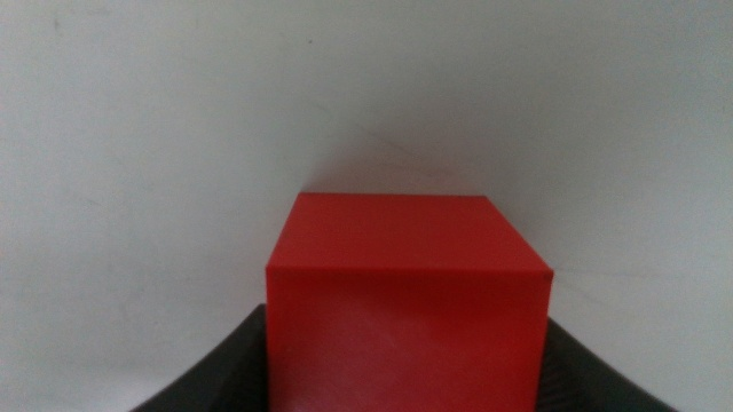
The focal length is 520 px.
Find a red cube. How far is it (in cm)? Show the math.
Location: (408, 278)
Edge pixels: (267, 302), (548, 302)
Size in pixels = 548 - 267 = 281 px
True size ≈ 5.3 cm
Depth = focal length · true size / size in pixels = 520 · 5.3 / 281 = 9.8 cm
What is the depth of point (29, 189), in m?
0.141
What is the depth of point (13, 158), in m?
0.138
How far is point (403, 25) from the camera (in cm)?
12.9
